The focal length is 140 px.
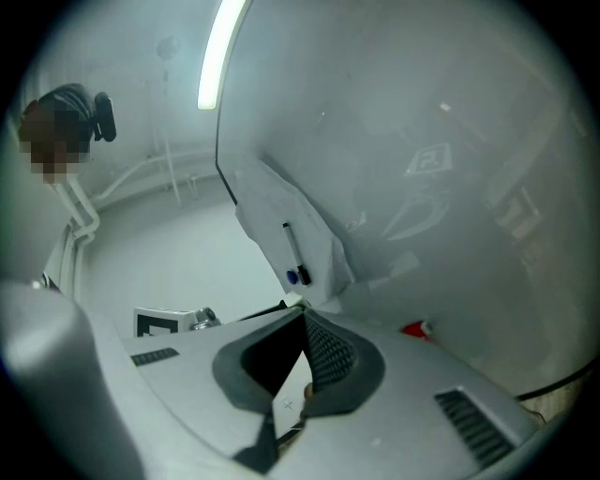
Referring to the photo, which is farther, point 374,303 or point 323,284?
point 323,284

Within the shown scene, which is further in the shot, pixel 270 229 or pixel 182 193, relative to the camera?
pixel 182 193

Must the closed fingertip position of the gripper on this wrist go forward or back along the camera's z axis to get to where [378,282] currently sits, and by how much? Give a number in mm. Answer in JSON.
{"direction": "forward", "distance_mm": 33}

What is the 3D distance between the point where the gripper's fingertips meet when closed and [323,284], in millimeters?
108

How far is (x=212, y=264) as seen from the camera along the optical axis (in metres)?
1.473

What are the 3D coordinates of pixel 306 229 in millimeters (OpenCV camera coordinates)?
(6, -15, 197)

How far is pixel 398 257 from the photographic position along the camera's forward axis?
116mm

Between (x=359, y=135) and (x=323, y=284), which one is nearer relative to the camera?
(x=359, y=135)

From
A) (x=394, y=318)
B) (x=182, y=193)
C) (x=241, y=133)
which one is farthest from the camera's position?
(x=182, y=193)

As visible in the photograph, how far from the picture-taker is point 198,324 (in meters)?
0.134

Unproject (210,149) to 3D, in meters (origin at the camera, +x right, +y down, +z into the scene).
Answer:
(-1.384, -1.380, 1.718)

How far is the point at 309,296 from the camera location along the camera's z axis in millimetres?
251

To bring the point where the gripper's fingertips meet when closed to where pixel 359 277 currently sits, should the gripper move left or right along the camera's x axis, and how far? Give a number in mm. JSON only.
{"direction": "right", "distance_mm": 75}

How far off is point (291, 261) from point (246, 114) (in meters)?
0.317

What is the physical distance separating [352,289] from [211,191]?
8.290 feet

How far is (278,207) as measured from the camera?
0.756 feet

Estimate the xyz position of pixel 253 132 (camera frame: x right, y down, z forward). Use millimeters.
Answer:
(-92, -206, 226)

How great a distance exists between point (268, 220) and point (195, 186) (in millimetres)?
2178

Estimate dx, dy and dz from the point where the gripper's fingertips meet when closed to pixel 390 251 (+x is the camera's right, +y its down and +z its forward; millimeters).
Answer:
(91, -42, 14)

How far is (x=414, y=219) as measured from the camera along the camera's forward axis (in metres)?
0.096

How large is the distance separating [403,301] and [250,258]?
1740mm

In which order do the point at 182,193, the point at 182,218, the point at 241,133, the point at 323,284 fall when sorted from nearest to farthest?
the point at 323,284 → the point at 241,133 → the point at 182,218 → the point at 182,193

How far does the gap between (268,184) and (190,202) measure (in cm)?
227.2

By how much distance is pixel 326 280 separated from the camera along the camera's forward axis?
197 mm

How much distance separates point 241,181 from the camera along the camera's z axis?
0.276 meters

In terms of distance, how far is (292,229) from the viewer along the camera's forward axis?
0.223 metres

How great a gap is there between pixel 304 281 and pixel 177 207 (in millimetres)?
2345
